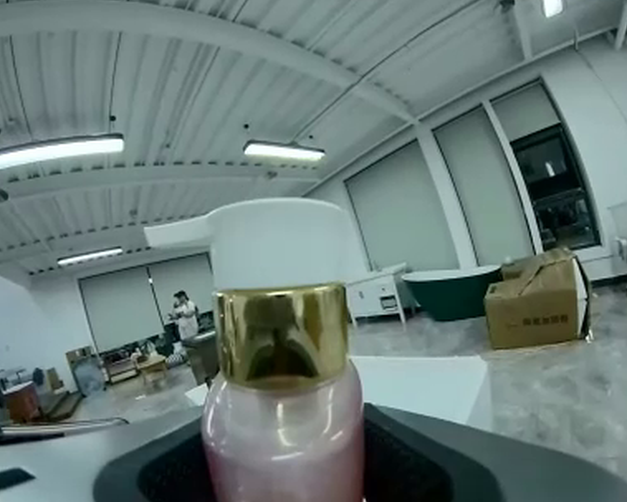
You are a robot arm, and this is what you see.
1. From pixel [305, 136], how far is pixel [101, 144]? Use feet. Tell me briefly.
Best guess: 7.9 ft.
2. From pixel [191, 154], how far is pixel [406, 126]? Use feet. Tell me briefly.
~9.4 ft
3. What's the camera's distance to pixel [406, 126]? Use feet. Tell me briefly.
Close to 10.9 ft.
